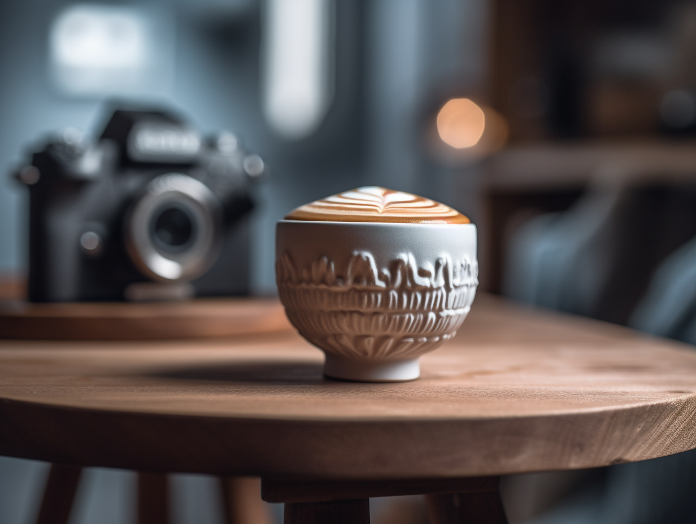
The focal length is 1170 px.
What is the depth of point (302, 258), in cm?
46.1
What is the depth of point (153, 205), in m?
0.73
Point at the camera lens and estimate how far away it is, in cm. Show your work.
Location: (174, 228)
Edges: (165, 281), (183, 174)
Apparent span = √((183 - 165)² + (281 - 174)²) = 109 px
True span ≈ 6.8 cm
Depth = focal length · true span / apparent span = 1170 · 6.8 / 109 = 73.0 cm
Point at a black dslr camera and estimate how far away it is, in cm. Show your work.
Location: (139, 213)
Edges: (30, 225), (252, 198)
Apparent span = √((252 - 30)² + (225 - 198)²) = 224 px
True span ≈ 13.9 cm
Depth = focal length · true span / apparent span = 1170 · 13.9 / 224 = 72.6 cm
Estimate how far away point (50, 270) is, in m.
0.71
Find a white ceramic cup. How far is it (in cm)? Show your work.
Location: (375, 291)
Edges: (278, 289), (474, 292)
Apparent span = √((474 - 278)² + (292 - 289)²) = 196 px
True span ≈ 7.7 cm
Depth = focal length · true span / apparent span = 1170 · 7.7 / 196 = 46.0 cm
